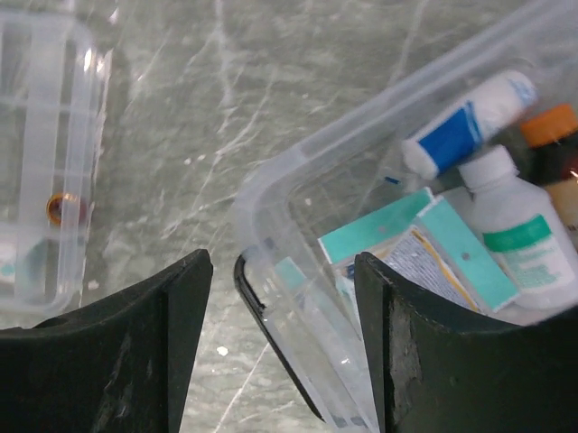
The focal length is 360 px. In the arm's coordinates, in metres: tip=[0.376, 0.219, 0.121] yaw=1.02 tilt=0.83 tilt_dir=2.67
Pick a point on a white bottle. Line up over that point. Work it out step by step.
White bottle: pixel (519, 225)
Going straight down, the gripper lands at: (304, 228)
Offset right in the picture ~ 0.130 m
Offset up in the picture ~ 0.007 m
Picture right, in the arm's axes = (cos(yaw), sin(yaw)) = (cos(1.02), sin(1.02)) = (0.523, 0.852)
Picture up, in the arm's axes = (-sin(yaw), cos(yaw)) = (-0.852, 0.523)
Move = offset right * picture right + offset up * picture up = 0.130 * (0.523, 0.852) + 0.007 * (-0.852, 0.523) = (0.062, 0.114) m
Target = tip + move = (0.376, 0.219) + (0.062, 0.114) = (0.438, 0.333) m
Distance to move = sqrt(0.062**2 + 0.114**2) = 0.130 m
Lined up already (within 0.02 m)? 0.130 >= 0.02, so no
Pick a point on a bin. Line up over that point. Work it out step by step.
Bin: pixel (298, 189)
Going straight down, the gripper lands at: (304, 228)
Offset right in the picture ~ -0.004 m
Offset up in the picture ~ 0.028 m
Picture right, in the arm's axes = (cos(yaw), sin(yaw)) = (cos(1.02), sin(1.02)) = (0.523, 0.852)
Picture up, in the arm's axes = (-sin(yaw), cos(yaw)) = (-0.852, 0.523)
Move = offset right * picture right + offset up * picture up = -0.004 * (0.523, 0.852) + 0.028 * (-0.852, 0.523) = (-0.026, 0.011) m
Target = tip + move = (0.376, 0.219) + (-0.026, 0.011) = (0.350, 0.230) m
Distance to move = sqrt((-0.026)**2 + 0.011**2) = 0.028 m
Lined up already (within 0.02 m)? 0.028 >= 0.02, so no
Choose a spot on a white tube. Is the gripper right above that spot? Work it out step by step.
White tube: pixel (470, 122)
Going straight down, the gripper lands at: (304, 228)
Offset right in the picture ~ 0.102 m
Offset up in the picture ~ 0.069 m
Picture right, in the arm's axes = (cos(yaw), sin(yaw)) = (cos(1.02), sin(1.02)) = (0.523, 0.852)
Picture up, in the arm's axes = (-sin(yaw), cos(yaw)) = (-0.852, 0.523)
Move = offset right * picture right + offset up * picture up = 0.102 * (0.523, 0.852) + 0.069 * (-0.852, 0.523) = (-0.005, 0.123) m
Target = tip + move = (0.376, 0.219) + (-0.005, 0.123) = (0.371, 0.342) m
Distance to move = sqrt((-0.005)**2 + 0.123**2) = 0.123 m
Lined up (within 0.02 m)? 0.123 >= 0.02, so no
